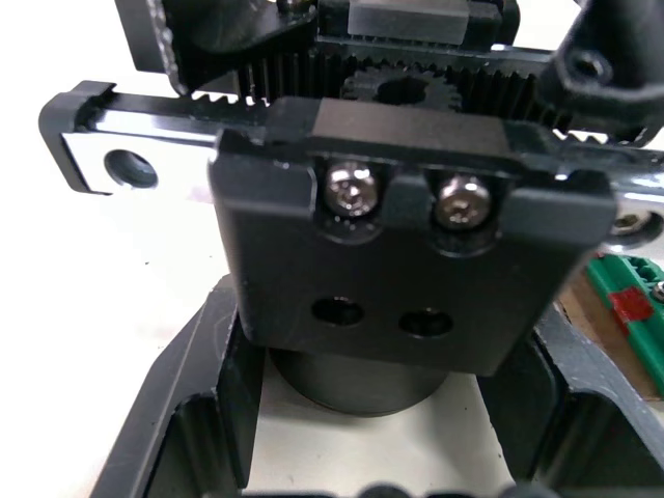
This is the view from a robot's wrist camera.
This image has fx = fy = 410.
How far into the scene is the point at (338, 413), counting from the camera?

~8.2 cm

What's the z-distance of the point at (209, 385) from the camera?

~5.8 cm

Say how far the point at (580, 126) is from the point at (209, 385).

~7.4 cm

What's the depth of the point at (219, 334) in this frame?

~6.6 cm

